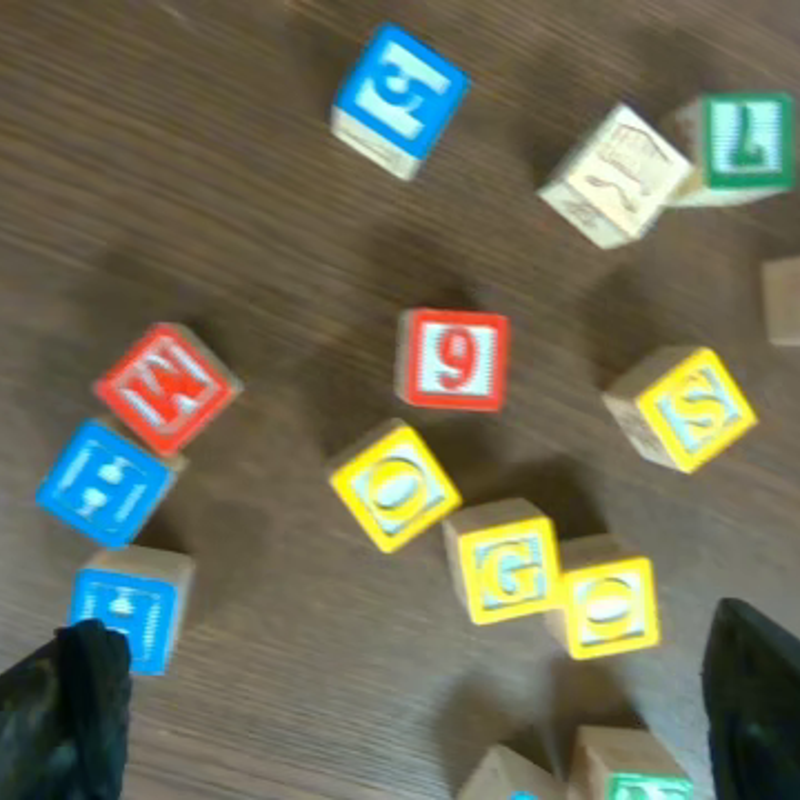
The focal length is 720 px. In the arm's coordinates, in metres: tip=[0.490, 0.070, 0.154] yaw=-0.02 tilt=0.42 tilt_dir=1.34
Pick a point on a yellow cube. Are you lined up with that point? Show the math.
Yellow cube: pixel (394, 487)
Going straight down, the gripper lands at: (350, 489)
Error right in the picture ≈ 0.014 m
Error up in the picture ≈ 0.000 m
Picture right, in the arm's axes = (cos(yaw), sin(yaw)) = (cos(-0.02), sin(-0.02)) = (1.000, -0.020)
Picture up, in the arm's axes = (-sin(yaw), cos(yaw)) = (0.020, 1.000)
Move = error right × picture right + error up × picture up = 0.014 × (1.000, -0.020) + 0.000 × (0.020, 1.000) = (0.014, 0.000) m
New position = tip + move = (0.490, 0.070) + (0.014, 0.000) = (0.504, 0.070) m
Length of the move = √(0.014² + 0.000²) = 0.014 m
Lined up (within 0.02 m)? 0.014 < 0.02, so yes
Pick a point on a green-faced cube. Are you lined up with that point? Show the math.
Green-faced cube: pixel (734, 130)
Going straight down, the gripper lands at: (350, 489)
Error right in the picture ≈ 0.122 m
Error up in the picture ≈ 0.114 m
Picture right, in the arm's axes = (cos(yaw), sin(yaw)) = (cos(-0.02), sin(-0.02)) = (1.000, -0.020)
Picture up, in the arm's axes = (-sin(yaw), cos(yaw)) = (0.020, 1.000)
Move = error right × picture right + error up × picture up = 0.122 × (1.000, -0.020) + 0.114 × (0.020, 1.000) = (0.124, 0.112) m
New position = tip + move = (0.490, 0.070) + (0.124, 0.112) = (0.614, 0.182) m
Length of the move = √(0.124² + 0.112²) = 0.167 m
Lined up (within 0.02 m)? 0.167 ≥ 0.02, so no
